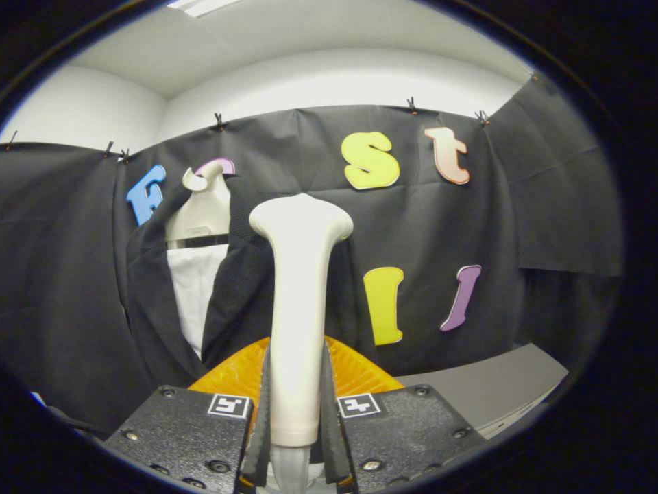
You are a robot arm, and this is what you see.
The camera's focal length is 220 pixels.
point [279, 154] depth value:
70.4cm
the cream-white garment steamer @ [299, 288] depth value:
12.8cm
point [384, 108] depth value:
69.8cm
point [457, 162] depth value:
66.4cm
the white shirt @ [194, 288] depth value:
25.8cm
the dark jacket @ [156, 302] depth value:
24.1cm
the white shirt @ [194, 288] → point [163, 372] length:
21.5cm
